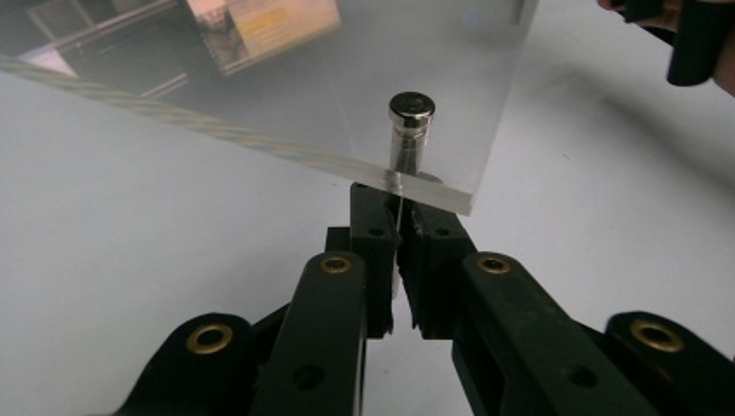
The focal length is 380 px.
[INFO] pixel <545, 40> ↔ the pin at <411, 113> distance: 30.9cm
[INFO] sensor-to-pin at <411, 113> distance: 8.5cm
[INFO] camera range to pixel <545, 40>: 32.7cm
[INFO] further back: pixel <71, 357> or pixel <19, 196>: pixel <19, 196>
